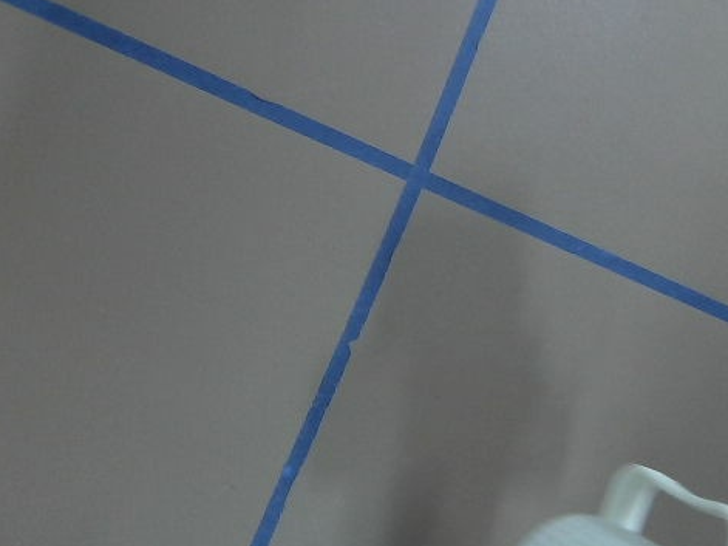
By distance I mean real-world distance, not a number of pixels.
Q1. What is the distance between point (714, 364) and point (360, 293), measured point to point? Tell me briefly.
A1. The distance of point (714, 364) from point (360, 293) is about 234 mm.

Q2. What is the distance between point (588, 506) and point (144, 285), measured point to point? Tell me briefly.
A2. The distance of point (588, 506) from point (144, 285) is about 302 mm.

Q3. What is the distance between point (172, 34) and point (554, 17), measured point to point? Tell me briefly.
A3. The distance of point (172, 34) from point (554, 17) is about 211 mm.

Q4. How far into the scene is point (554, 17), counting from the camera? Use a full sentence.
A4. From the viewpoint of this photo, point (554, 17) is 404 mm away.

